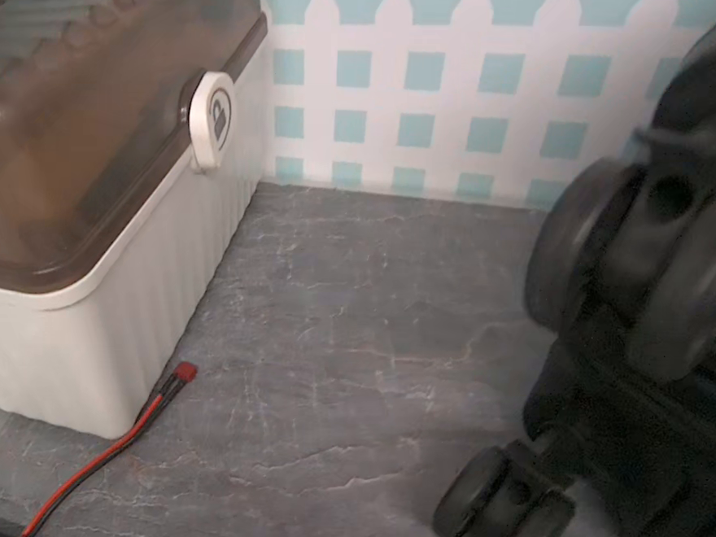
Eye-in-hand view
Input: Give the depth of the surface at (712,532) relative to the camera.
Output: ~26.2 cm
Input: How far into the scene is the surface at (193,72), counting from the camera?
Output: ~34.5 cm
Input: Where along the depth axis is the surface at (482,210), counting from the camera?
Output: ~53.1 cm
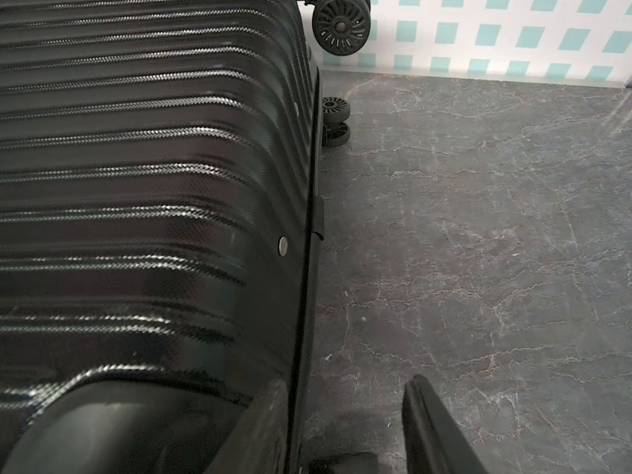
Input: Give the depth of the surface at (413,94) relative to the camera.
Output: ~47.4 cm
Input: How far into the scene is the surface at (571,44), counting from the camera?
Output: ~42.9 cm
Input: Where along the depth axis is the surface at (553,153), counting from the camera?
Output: ~39.1 cm
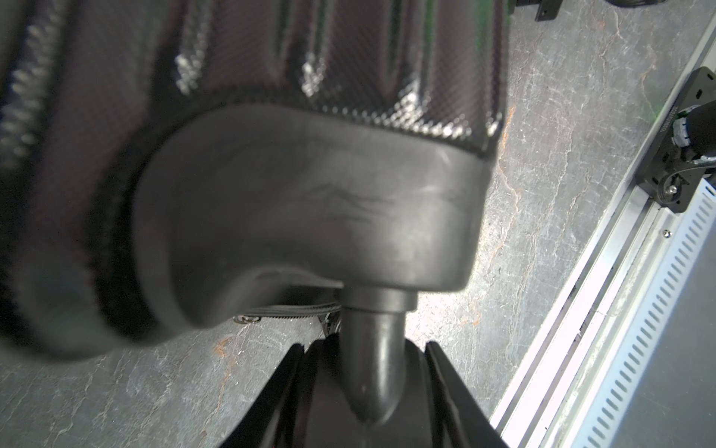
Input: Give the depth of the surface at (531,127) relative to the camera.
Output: ~30.5 cm
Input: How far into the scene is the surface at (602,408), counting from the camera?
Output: ~28.1 cm
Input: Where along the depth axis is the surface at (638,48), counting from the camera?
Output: ~34.3 cm
